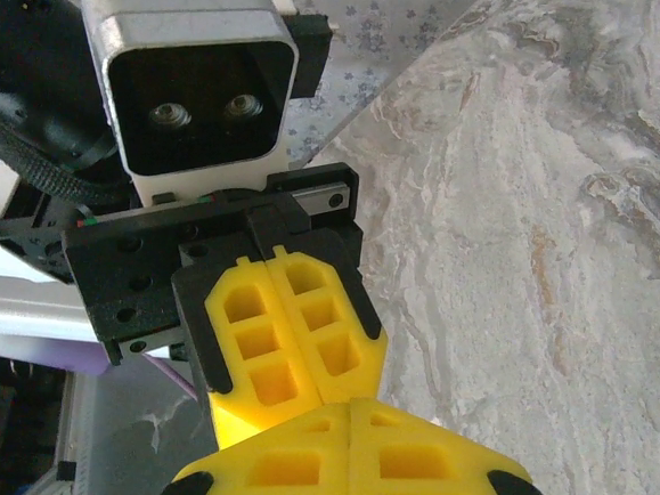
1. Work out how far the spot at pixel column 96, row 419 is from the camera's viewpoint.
It's about 73.6 centimeters away.
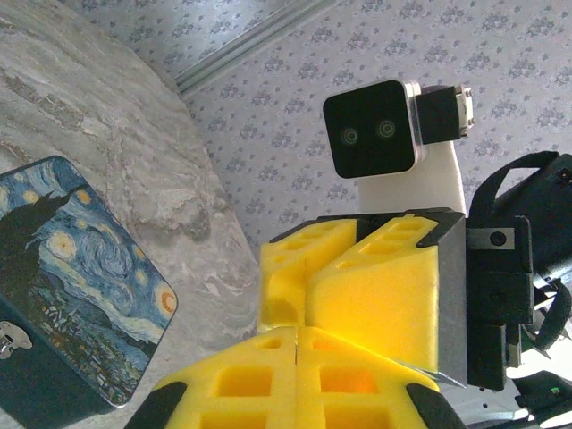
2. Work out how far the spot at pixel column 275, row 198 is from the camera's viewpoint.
It's about 84.9 centimeters away.
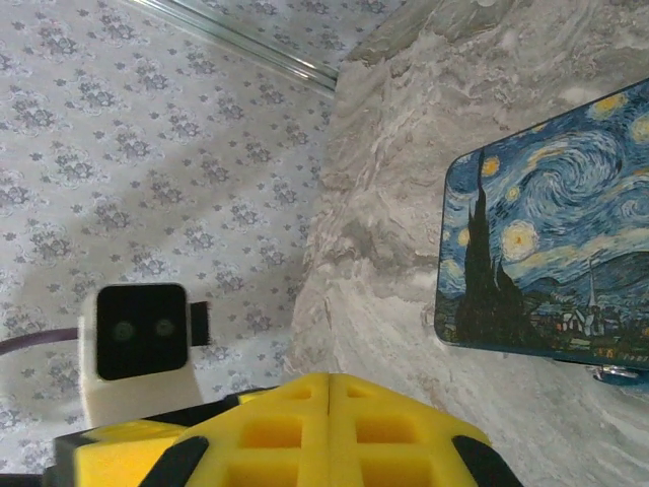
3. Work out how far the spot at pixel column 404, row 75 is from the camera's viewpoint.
It's about 51.2 centimeters away.
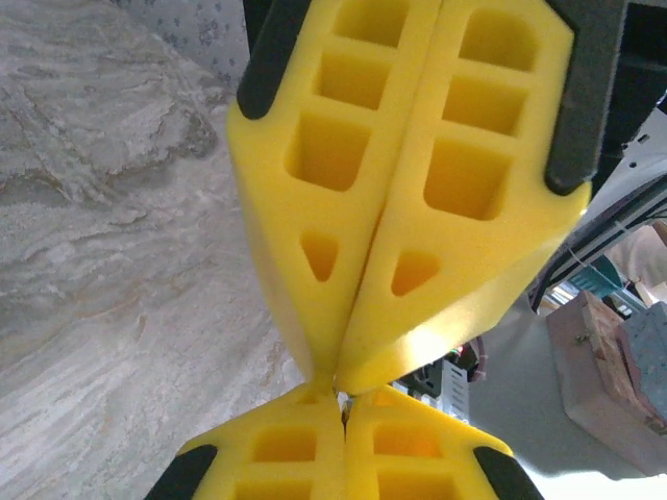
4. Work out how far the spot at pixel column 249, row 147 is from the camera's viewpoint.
It's about 5.7 centimeters away.
